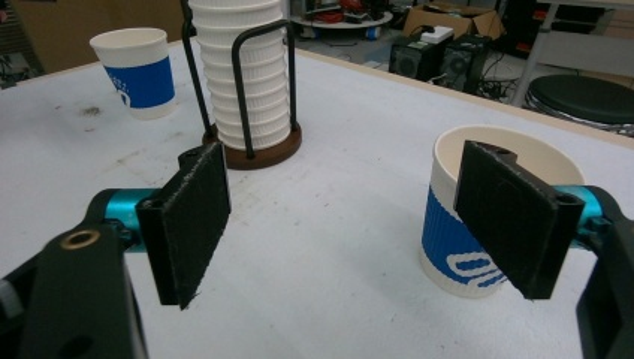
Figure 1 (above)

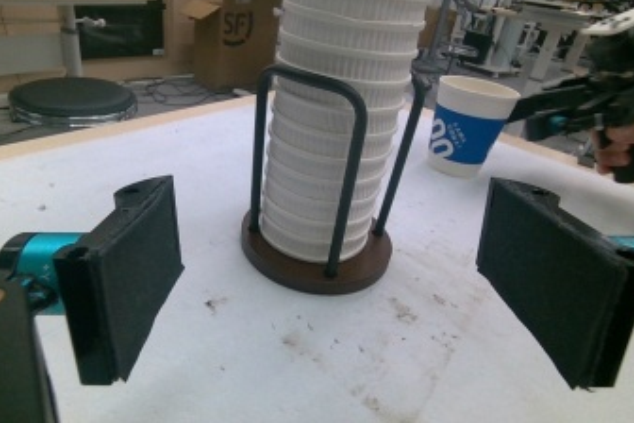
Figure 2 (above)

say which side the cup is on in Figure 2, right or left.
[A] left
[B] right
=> [B] right
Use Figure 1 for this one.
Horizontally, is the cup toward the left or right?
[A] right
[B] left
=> [B] left
